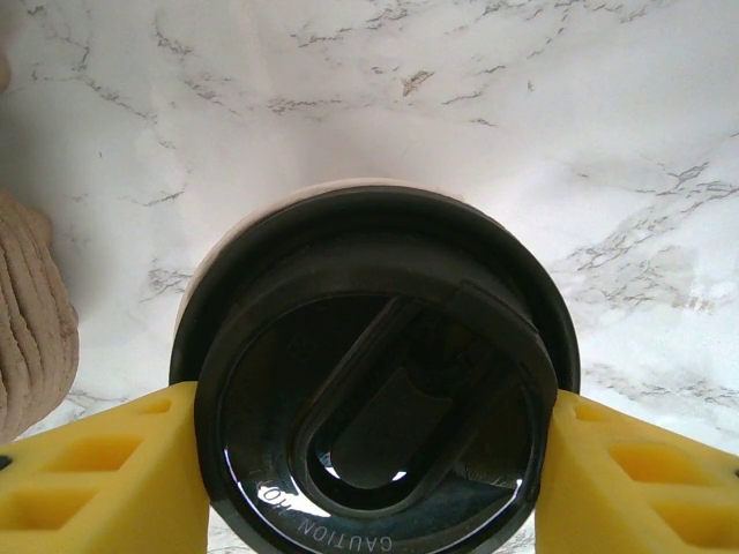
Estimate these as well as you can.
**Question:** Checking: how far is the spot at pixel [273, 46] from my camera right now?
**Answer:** 18.5 centimeters

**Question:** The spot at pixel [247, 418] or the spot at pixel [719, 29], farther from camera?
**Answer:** the spot at pixel [719, 29]

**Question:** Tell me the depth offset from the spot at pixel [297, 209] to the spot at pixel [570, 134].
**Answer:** 11.0 centimeters

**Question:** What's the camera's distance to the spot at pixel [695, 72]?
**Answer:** 19.0 centimeters

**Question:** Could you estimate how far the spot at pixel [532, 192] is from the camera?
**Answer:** 20.3 centimeters

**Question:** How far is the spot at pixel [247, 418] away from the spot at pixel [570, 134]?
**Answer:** 18.2 centimeters

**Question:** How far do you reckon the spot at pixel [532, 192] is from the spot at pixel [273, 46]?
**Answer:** 12.8 centimeters

